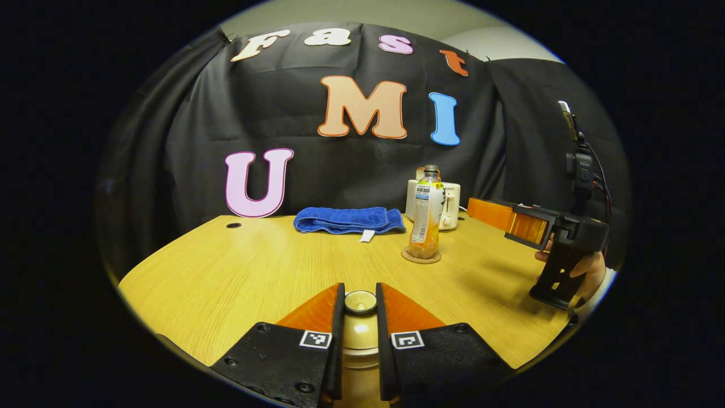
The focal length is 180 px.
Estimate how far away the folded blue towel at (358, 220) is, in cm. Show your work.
Actual size ≈ 32.3 cm
Edges: (293, 220), (401, 220)
Apparent size = 401 − 293 = 108 px
Depth = focal length × actual size / apparent size = 180 × 32.3 / 108 = 53.8 cm
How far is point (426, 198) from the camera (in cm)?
30.0
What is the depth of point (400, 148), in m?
0.66
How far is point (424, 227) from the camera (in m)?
0.32
